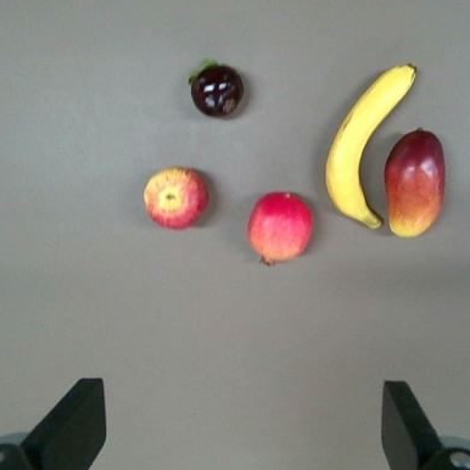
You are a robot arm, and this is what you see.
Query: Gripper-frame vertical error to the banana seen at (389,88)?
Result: Move the gripper 18.4 cm up.
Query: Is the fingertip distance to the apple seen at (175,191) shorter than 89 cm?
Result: Yes.
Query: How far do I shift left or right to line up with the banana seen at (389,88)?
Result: Best guess: 13.9 cm right.
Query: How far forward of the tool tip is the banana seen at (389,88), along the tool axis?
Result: 37.7 cm or so.
